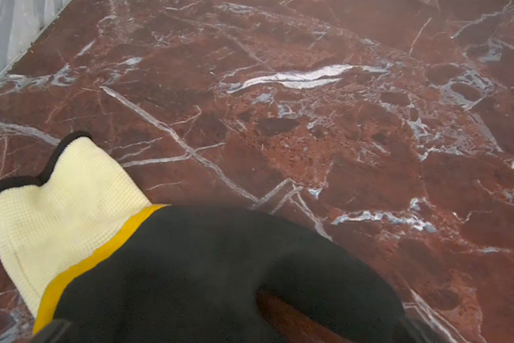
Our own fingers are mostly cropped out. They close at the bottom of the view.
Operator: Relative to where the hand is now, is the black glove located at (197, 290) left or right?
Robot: Left
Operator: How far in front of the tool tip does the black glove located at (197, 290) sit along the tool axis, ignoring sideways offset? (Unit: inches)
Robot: Around 1.3 in
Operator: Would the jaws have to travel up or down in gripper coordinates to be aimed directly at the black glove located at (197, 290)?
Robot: Down
